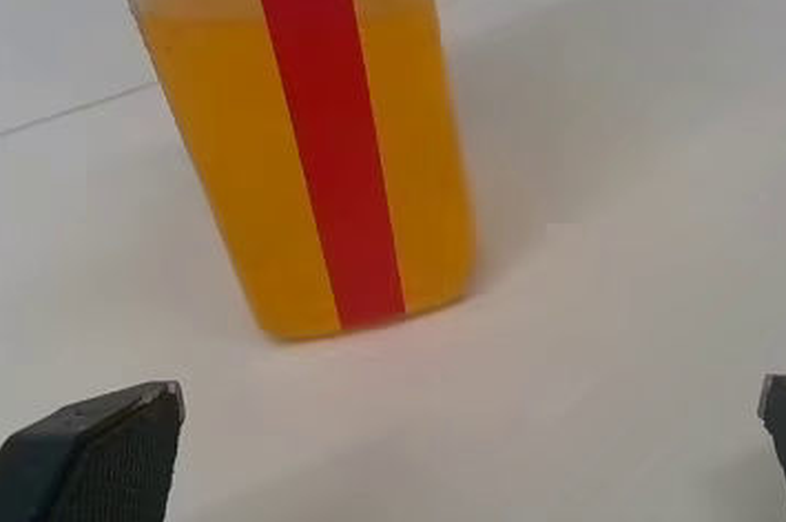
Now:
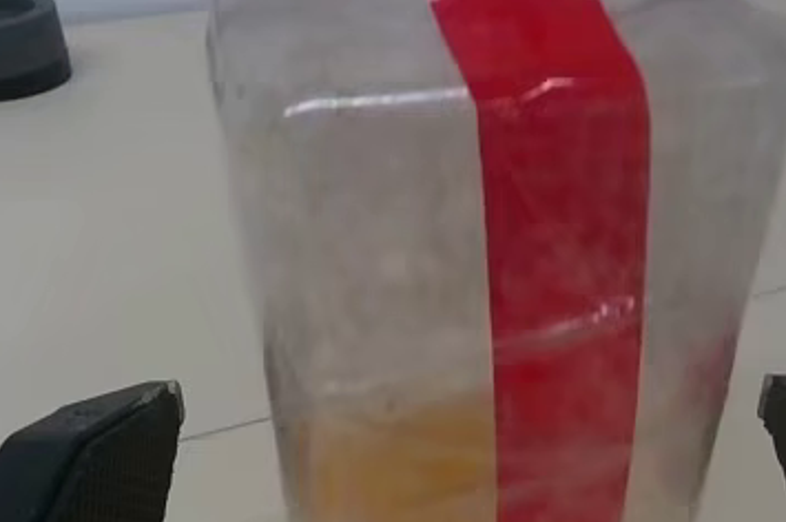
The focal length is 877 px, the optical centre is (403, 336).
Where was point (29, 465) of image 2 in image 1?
on the gripper
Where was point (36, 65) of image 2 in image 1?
out of view
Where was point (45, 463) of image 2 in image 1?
on the gripper
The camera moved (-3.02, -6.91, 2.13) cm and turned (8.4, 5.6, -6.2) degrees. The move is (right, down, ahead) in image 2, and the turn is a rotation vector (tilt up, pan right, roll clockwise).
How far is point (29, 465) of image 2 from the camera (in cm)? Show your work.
Match in image 1: it moves with the camera, so can't triangulate
Depth by eye ≈ 7.2 cm
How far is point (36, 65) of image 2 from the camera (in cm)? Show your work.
Match in image 1: out of view, so can't triangulate
Depth by eye ≈ 41.2 cm
